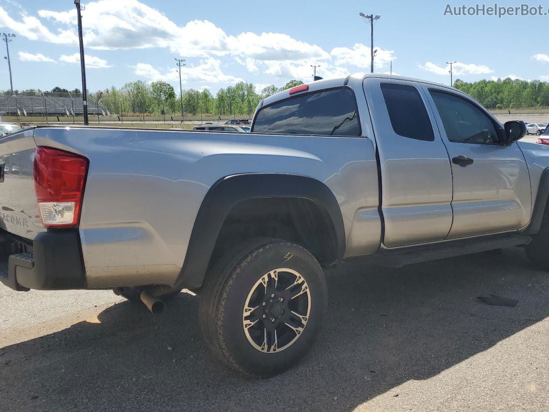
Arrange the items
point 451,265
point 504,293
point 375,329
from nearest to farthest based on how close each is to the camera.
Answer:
point 375,329 → point 504,293 → point 451,265

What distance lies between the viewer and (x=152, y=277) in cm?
263

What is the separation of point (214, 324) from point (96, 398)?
80cm

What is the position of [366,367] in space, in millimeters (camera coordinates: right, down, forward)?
(604, 1051, 3055)

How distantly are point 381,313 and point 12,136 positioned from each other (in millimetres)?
3054

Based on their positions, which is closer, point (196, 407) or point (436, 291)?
point (196, 407)

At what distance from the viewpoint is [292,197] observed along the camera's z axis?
299 cm

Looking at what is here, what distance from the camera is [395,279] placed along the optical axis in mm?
4963

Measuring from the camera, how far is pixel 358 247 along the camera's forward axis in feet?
11.2

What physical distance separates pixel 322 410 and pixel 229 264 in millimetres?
960

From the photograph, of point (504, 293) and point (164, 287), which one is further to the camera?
point (504, 293)

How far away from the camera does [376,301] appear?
4.33 m

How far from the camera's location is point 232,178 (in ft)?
8.97

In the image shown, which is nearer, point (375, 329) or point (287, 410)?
point (287, 410)

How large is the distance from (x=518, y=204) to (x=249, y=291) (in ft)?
10.3

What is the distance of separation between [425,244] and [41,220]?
2863 mm

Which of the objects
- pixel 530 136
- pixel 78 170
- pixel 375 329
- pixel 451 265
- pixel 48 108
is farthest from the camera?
pixel 48 108

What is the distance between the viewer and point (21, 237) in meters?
2.89

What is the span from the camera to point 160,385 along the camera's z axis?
2.87 metres

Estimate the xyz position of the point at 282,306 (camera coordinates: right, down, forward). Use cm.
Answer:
(5, 63, 295)

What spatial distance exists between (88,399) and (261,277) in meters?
1.21

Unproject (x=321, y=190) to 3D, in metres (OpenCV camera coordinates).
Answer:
(0.31, -0.10, 3.09)

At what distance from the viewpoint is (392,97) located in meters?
3.84
